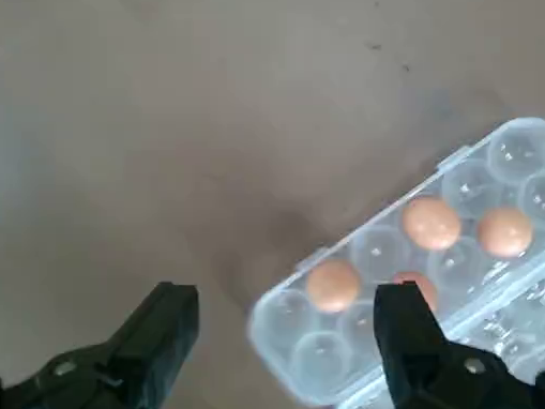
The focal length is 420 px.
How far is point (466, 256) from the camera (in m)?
0.363
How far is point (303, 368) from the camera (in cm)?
36.2
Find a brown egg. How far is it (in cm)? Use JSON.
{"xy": [430, 221], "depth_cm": 32.9}
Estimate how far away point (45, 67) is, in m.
0.362
